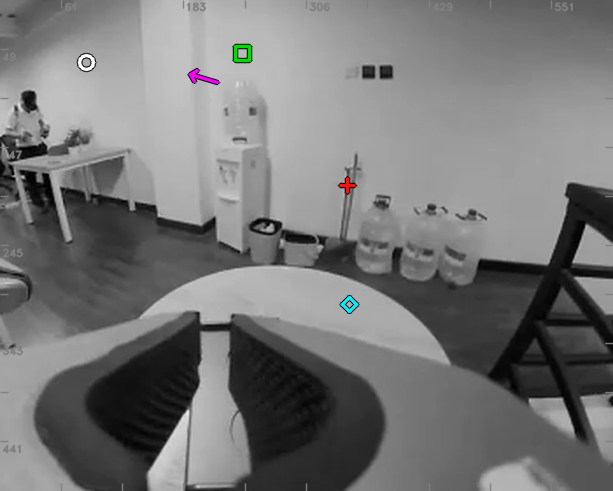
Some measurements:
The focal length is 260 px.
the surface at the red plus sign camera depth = 1.80 m.
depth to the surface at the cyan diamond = 0.53 m.
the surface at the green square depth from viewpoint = 1.50 m.
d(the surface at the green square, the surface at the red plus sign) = 1.15 m.
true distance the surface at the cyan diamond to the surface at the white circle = 3.14 m.
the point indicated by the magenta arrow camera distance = 1.47 m.
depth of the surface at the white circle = 1.65 m.
